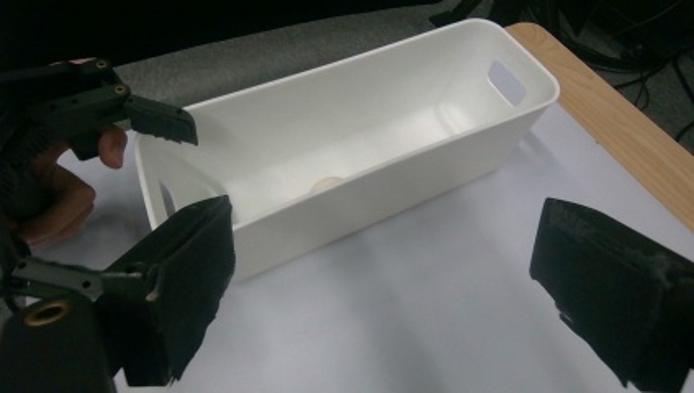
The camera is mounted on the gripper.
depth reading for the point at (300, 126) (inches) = 11
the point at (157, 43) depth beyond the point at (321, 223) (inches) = 32
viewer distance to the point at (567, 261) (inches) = 3
